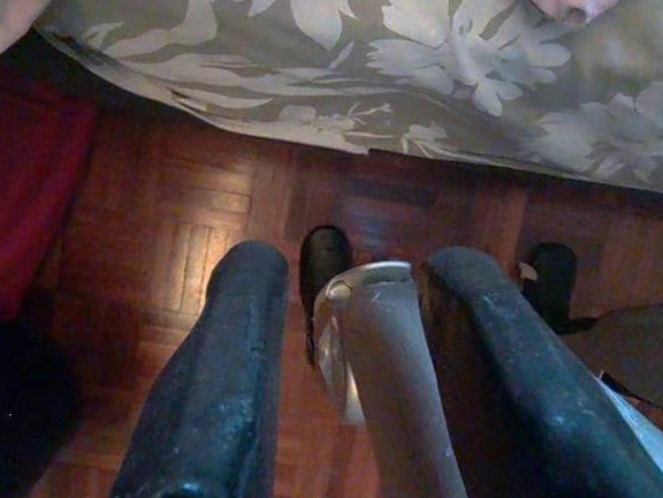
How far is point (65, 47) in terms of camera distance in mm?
296

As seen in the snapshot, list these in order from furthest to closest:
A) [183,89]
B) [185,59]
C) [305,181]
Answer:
[305,181], [183,89], [185,59]

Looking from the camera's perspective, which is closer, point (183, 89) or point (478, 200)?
point (183, 89)

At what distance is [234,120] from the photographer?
0.40 meters

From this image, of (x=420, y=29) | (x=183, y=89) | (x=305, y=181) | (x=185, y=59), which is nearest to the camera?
(x=420, y=29)

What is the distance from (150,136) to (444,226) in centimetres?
41.7

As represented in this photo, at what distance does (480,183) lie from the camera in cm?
64.0

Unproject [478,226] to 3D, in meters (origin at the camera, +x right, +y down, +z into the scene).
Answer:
(0.203, -0.030, 0.649)

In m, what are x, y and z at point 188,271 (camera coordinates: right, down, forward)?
(-0.199, 0.032, 0.638)

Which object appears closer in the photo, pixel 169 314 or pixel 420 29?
pixel 420 29

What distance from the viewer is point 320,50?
257 millimetres

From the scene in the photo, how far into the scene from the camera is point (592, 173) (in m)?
0.39

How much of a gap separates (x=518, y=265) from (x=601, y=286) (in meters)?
0.12

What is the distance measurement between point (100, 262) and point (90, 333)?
103 millimetres

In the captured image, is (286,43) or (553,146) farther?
(553,146)

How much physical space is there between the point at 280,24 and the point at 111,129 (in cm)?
45.6

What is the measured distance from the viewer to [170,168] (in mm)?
618

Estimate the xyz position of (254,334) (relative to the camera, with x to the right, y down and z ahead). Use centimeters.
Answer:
(-1.1, 1.2, 6.6)

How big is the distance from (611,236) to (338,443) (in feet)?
1.60

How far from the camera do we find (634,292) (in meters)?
0.67

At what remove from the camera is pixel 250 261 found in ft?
0.29

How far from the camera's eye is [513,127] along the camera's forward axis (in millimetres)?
323

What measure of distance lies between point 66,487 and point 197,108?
609 millimetres
